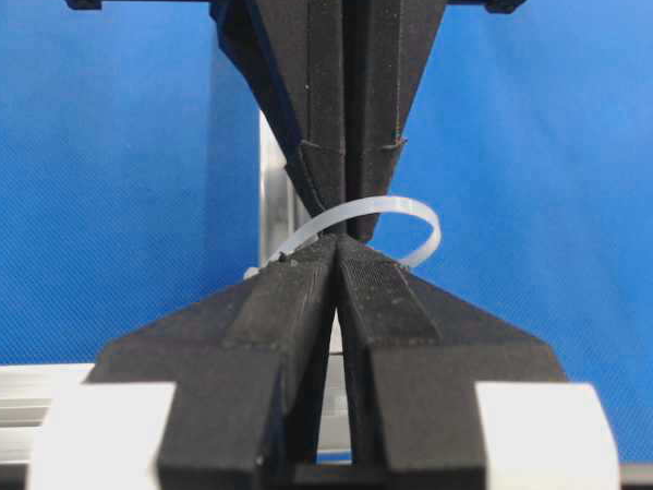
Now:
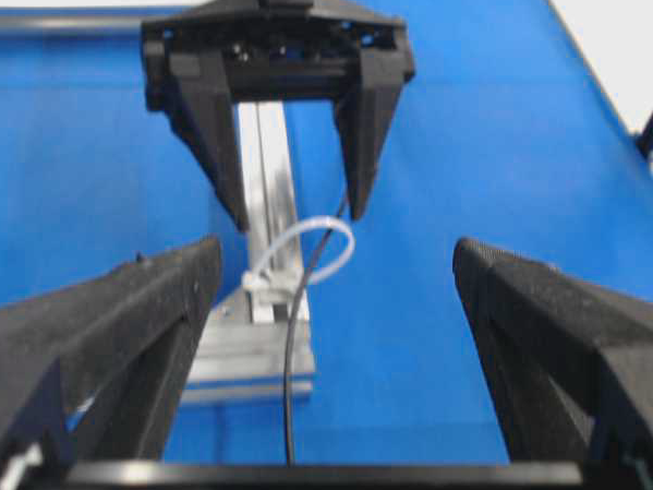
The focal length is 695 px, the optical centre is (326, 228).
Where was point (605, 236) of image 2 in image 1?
out of view
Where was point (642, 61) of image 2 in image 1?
out of view
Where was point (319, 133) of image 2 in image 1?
hidden
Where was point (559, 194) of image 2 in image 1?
out of view
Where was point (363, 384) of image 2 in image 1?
hidden
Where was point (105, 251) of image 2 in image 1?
[39, 208]
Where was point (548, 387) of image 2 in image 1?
on the gripper
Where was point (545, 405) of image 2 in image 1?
on the gripper
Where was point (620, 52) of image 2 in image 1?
out of view
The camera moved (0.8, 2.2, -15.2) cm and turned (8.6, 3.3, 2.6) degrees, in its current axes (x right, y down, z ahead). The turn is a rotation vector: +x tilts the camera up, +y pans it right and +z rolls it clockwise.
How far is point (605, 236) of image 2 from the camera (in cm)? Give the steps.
In image 1: out of view, so can't triangulate
Depth by eye ≈ 44.8 cm
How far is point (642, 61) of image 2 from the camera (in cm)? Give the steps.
In image 1: out of view, so can't triangulate
Depth by eye ≈ 59.4 cm
